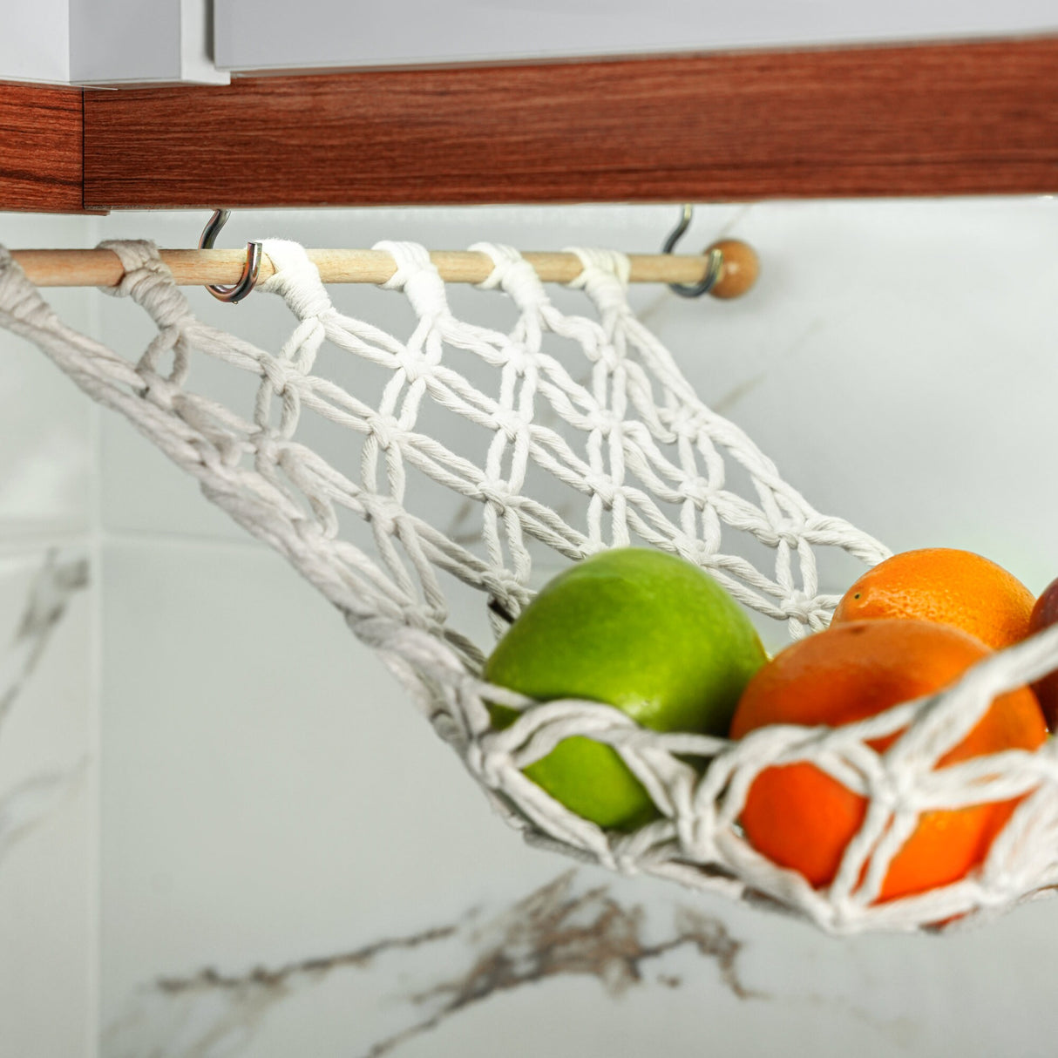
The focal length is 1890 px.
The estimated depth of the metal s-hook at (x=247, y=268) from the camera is 0.578 m.
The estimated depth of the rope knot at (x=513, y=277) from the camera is 0.662 m.
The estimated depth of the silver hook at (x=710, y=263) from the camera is 0.782 m.
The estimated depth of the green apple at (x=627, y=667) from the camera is 0.479 m.
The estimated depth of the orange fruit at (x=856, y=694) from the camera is 0.460 m.
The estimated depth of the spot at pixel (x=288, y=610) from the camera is 0.960 m.
